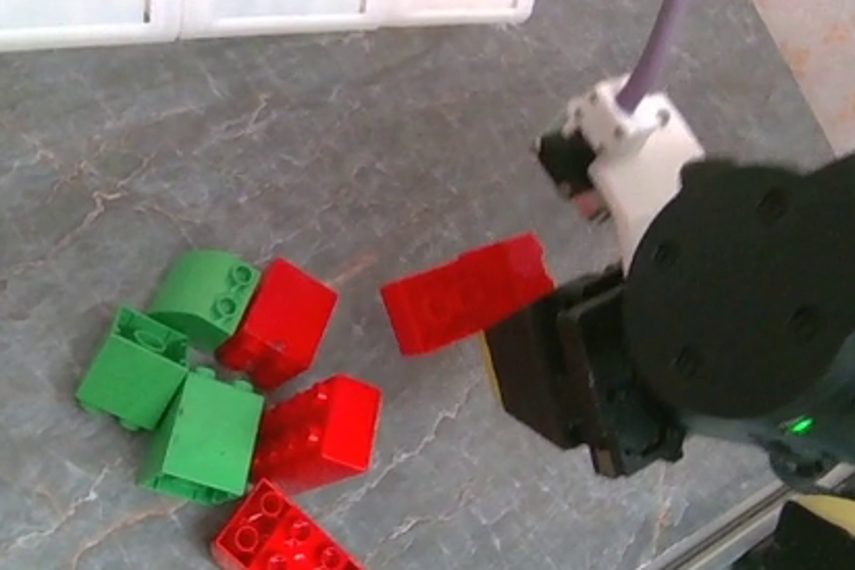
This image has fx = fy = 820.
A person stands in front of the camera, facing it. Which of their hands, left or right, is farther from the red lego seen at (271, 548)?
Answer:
Left
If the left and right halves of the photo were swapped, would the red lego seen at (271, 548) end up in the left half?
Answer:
No
